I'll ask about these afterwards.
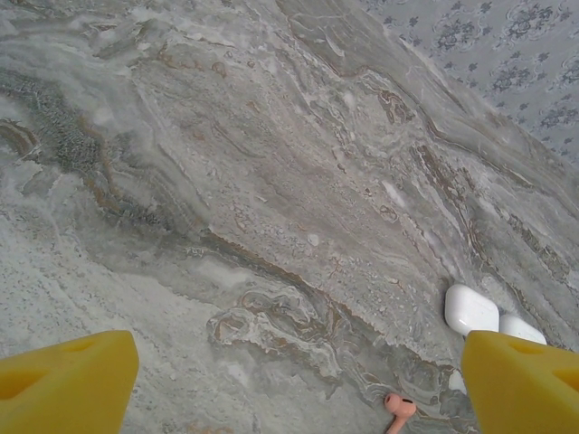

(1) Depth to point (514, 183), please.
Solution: About 0.48 m
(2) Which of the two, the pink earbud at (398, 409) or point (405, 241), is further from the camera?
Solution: Point (405, 241)
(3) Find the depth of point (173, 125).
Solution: About 0.27 m
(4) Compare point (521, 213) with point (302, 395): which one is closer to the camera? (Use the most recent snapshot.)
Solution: Point (302, 395)
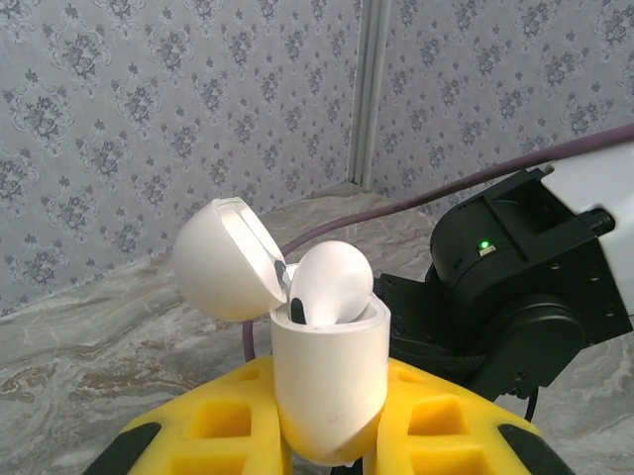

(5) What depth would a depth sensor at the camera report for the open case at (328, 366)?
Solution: About 0.06 m
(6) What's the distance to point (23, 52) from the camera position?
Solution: About 0.43 m
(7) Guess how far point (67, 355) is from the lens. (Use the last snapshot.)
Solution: About 0.44 m
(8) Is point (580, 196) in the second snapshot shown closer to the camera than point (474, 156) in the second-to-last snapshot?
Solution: Yes
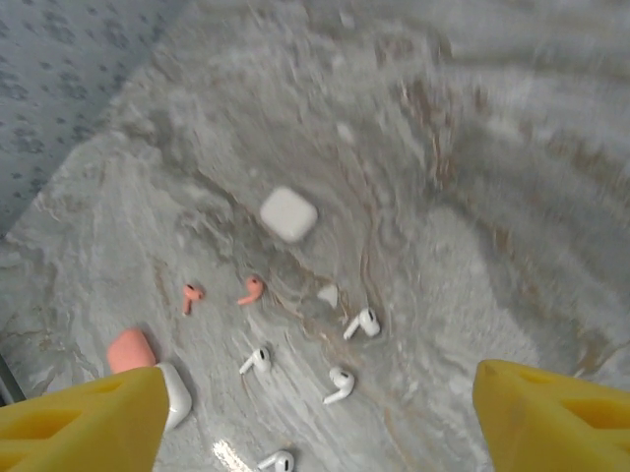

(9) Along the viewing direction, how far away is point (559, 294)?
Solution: About 0.28 m
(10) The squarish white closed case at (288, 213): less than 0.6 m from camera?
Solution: Yes
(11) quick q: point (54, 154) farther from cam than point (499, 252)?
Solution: Yes
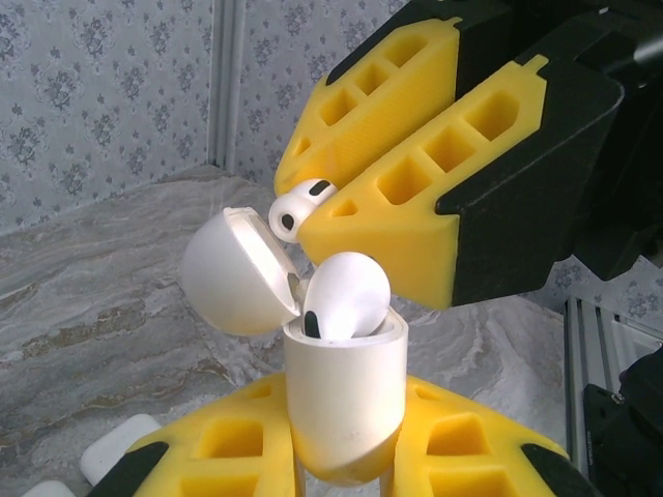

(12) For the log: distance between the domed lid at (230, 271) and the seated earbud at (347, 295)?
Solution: About 0.02 m
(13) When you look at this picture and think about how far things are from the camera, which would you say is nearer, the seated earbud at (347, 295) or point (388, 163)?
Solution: The seated earbud at (347, 295)
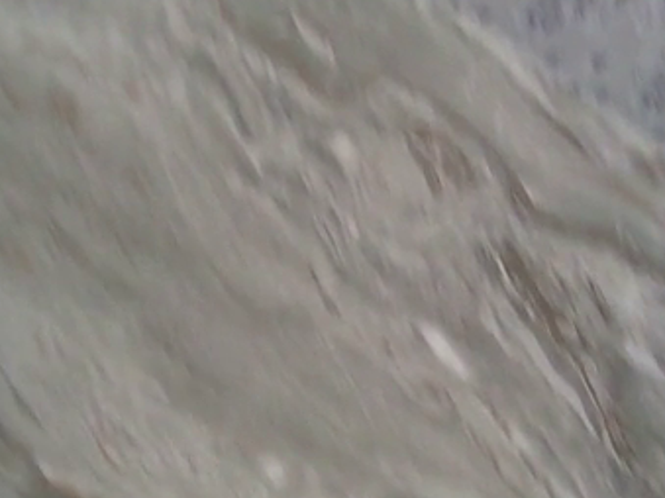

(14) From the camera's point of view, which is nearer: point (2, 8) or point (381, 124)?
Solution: Point (2, 8)
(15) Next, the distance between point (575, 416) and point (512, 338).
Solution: About 0.05 m
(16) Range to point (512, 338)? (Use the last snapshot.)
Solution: About 0.40 m
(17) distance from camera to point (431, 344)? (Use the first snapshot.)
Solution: About 0.31 m
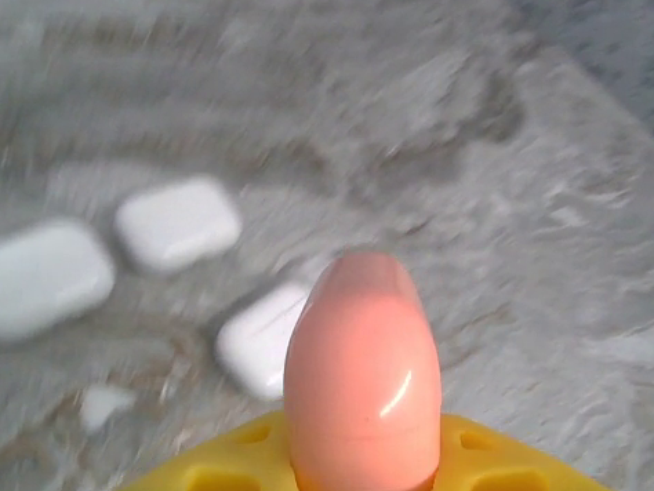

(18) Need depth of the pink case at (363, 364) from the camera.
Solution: About 0.07 m
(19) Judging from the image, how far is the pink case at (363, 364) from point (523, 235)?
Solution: About 0.36 m
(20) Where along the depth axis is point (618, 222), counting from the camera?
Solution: About 0.45 m
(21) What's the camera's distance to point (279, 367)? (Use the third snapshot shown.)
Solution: About 0.34 m
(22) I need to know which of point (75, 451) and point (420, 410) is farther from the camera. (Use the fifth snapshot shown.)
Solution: Point (420, 410)
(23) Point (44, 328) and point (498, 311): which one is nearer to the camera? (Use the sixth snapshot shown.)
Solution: Point (44, 328)
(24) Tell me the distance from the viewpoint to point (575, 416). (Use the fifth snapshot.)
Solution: About 0.40 m
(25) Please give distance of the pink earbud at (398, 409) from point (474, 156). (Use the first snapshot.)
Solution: About 0.33 m
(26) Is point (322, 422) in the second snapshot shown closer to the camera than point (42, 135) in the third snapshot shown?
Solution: Yes
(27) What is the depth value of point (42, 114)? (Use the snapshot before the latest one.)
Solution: About 0.30 m
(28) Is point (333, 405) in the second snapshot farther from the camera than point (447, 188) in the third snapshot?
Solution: No
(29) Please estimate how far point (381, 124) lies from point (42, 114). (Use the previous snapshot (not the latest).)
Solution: About 0.18 m
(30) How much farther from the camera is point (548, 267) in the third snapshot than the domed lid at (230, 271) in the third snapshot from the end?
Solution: 0.23 m
